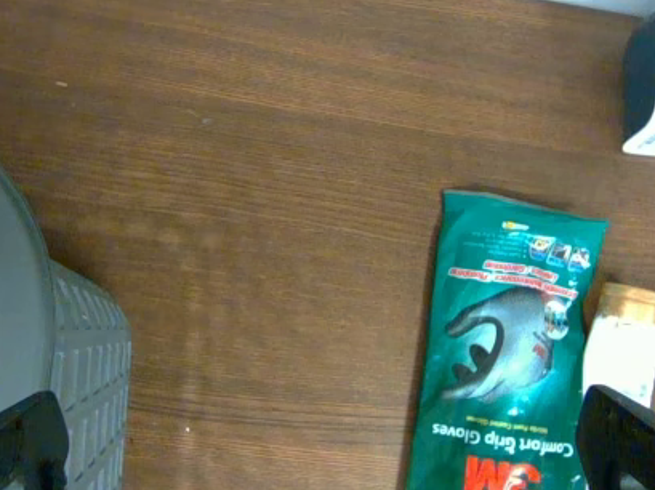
In the wrist-mounted camera's picture, how far above or below the tool's aim does the packet seen at 495,471 appear in cm? 27.1 centimeters down
What lateral offset separates the packet seen at 495,471 from the gripper's fingertips in cm? 13.3 centimeters right
Robot, how far forward along the approach axis is the packet seen at 495,471 from your fingertips in cm? 21.1 centimeters
